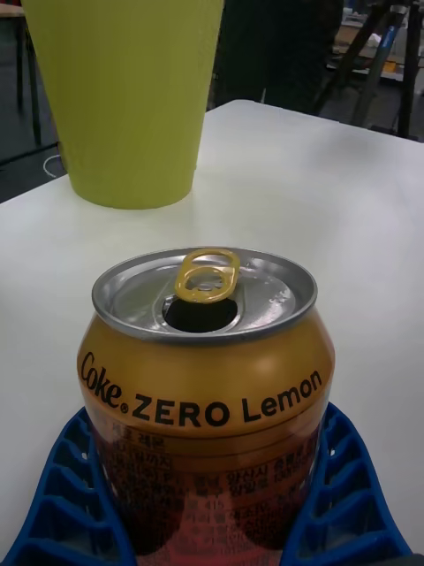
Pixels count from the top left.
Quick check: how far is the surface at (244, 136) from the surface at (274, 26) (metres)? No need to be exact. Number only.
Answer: 0.88
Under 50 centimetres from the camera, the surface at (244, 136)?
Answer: no
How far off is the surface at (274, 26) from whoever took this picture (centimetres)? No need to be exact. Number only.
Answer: 124
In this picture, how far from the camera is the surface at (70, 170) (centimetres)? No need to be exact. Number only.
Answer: 42
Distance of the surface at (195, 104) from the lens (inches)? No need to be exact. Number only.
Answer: 15
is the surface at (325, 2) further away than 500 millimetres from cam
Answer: yes
